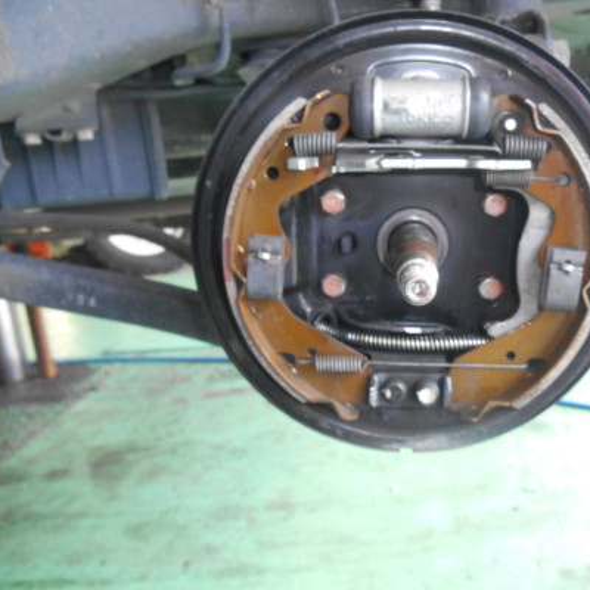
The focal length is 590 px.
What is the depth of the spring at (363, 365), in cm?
30.7
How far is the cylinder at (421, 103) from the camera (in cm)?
28.0
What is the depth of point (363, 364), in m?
0.303
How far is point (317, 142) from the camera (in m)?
0.273
